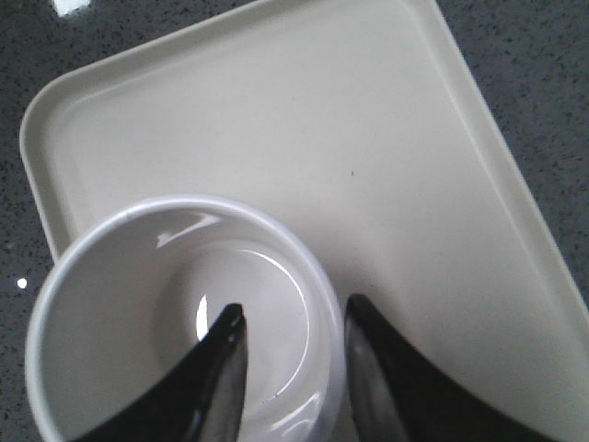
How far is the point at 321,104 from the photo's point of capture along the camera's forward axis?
0.238 metres

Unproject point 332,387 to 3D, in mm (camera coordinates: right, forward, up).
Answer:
(11, 126, -49)

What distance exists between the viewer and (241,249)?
0.728 feet

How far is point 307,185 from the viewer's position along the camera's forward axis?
0.759 feet

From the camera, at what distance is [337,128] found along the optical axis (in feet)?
0.773

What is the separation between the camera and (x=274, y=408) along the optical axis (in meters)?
0.205

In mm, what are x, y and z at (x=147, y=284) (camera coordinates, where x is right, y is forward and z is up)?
(-60, 190, -31)

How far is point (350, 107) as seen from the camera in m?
0.237

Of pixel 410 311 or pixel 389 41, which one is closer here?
pixel 410 311

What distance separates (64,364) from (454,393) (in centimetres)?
12.2

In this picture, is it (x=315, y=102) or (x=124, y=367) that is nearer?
(x=124, y=367)

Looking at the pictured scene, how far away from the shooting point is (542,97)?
0.238 m

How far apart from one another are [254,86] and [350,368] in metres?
0.171

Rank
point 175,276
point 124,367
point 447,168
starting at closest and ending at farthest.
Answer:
point 124,367
point 175,276
point 447,168

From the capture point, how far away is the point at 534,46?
243 mm

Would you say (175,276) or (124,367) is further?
(175,276)

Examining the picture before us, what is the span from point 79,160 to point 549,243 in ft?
0.772

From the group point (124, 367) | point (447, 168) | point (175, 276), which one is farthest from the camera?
point (447, 168)

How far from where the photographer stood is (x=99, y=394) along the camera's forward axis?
0.512 feet

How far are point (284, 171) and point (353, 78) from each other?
0.062 m

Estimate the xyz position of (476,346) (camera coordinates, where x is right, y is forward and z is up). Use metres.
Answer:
(0.087, 0.215, -0.064)

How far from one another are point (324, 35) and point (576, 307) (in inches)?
7.16

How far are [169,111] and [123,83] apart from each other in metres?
0.029
